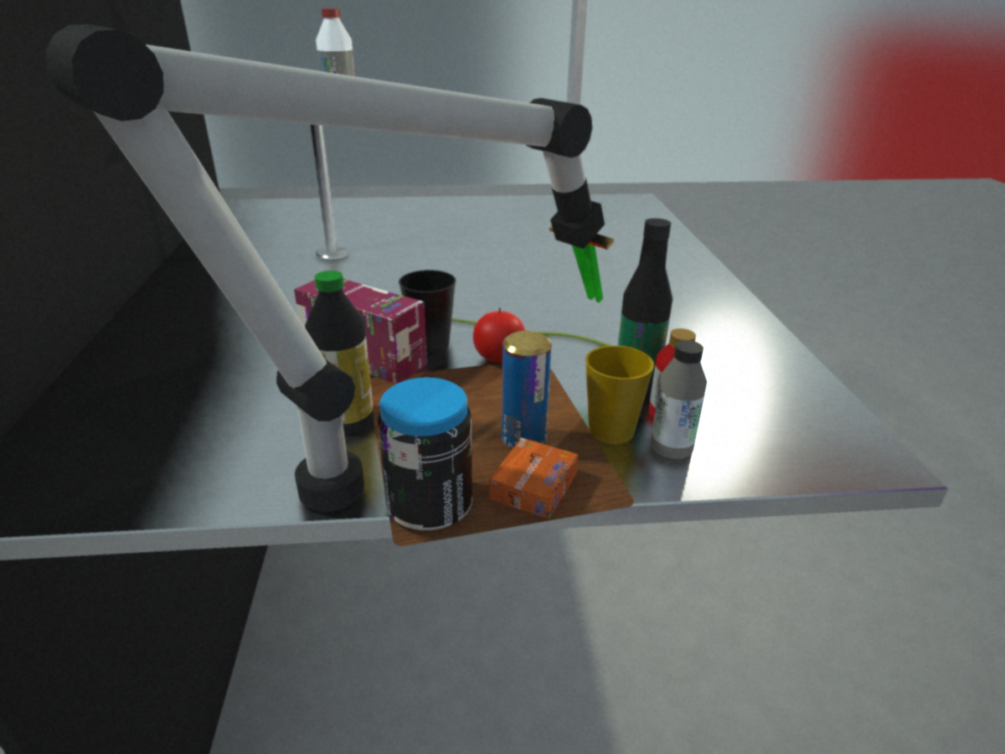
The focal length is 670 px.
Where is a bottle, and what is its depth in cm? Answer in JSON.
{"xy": [342, 344], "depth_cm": 74.2}
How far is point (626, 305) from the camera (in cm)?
81.6
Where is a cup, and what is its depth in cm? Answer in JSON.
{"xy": [615, 394], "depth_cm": 74.5}
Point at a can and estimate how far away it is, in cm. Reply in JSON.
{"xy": [525, 387], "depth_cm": 72.7}
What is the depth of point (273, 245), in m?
1.344
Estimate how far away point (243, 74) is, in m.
0.471
